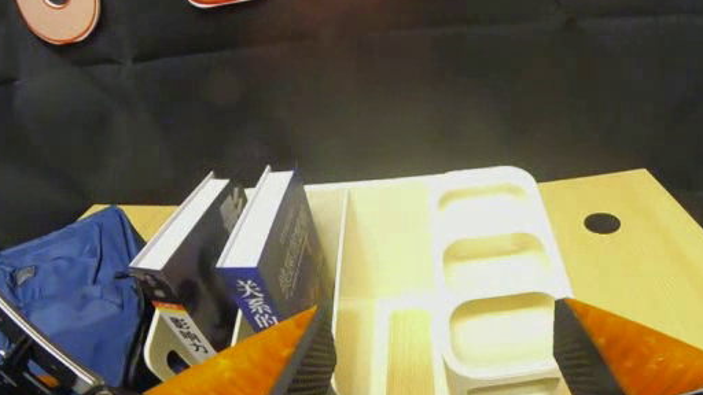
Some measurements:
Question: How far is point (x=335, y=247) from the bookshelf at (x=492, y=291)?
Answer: ~201 millimetres

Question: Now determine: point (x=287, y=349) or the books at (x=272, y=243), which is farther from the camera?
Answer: The books at (x=272, y=243)

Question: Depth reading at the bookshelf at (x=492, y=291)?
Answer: ~333 millimetres

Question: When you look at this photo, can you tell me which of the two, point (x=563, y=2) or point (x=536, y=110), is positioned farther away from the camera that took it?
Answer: Point (x=536, y=110)

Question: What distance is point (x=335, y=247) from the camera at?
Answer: ~487 millimetres

